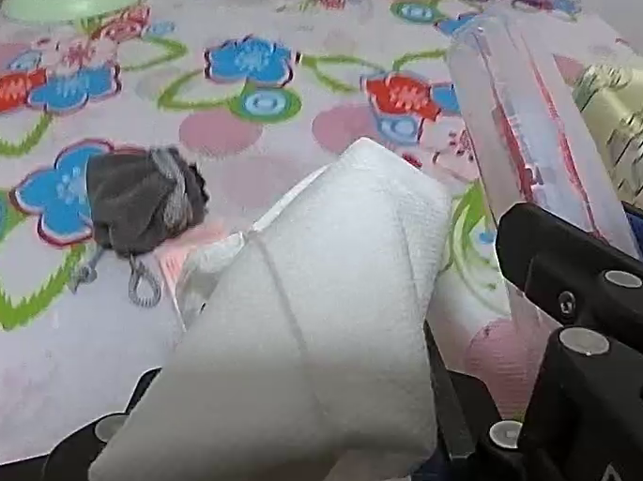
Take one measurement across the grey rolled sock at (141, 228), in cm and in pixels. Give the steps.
Physical span ~ 7.4 cm
Edge pixels: (133, 301), (150, 150)
Span in pixels = sqrt((150 - 133)**2 + (301 - 150)**2) = 152 px
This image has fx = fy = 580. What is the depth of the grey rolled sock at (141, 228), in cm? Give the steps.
Distance = focal length * physical span / span in pixels = 580 * 7.4 / 152 = 28.2 cm
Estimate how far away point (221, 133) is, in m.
0.363
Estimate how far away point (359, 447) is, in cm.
6.4
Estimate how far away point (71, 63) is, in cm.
43.6
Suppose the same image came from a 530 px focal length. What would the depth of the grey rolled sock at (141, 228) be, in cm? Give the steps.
Distance = focal length * physical span / span in pixels = 530 * 7.4 / 152 = 25.8 cm
